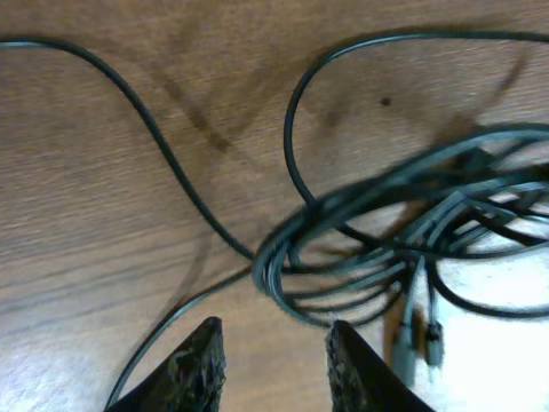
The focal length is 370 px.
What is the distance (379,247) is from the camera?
175mm

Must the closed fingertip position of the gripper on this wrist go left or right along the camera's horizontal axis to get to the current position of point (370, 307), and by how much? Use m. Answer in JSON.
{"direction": "right", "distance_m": 0.046}

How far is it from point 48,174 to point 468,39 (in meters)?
0.187

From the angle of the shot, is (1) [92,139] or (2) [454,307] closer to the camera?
(1) [92,139]

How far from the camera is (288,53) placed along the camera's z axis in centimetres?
15.2

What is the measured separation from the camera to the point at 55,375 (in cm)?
17.1

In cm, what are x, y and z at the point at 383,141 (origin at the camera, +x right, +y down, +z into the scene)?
(4.9, -2.9, 16.5)

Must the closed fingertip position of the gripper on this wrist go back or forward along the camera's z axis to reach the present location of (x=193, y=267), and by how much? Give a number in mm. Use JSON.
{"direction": "forward", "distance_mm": 72}

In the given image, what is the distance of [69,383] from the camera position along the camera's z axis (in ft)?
0.566

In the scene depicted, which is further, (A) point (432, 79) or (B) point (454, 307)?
(B) point (454, 307)

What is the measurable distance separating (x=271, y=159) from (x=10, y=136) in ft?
0.340

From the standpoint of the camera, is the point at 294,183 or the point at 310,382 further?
the point at 310,382

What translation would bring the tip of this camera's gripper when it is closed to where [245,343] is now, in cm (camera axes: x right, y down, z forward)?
(-1.6, 3.2, 8.3)

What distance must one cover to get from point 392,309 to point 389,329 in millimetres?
11

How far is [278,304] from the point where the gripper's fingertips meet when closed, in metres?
0.081

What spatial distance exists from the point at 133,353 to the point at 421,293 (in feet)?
0.464

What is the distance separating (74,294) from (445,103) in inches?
7.27

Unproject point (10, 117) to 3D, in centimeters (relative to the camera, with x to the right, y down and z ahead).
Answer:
(-10.3, -3.5, 14.6)

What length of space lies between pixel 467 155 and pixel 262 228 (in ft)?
0.329

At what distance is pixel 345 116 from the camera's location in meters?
0.160

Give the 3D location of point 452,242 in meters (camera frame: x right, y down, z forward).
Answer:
(0.086, 0.017, 0.177)

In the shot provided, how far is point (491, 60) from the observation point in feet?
0.532

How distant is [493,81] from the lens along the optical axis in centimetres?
16.4

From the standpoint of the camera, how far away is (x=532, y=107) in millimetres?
169

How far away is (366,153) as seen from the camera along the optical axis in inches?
6.49
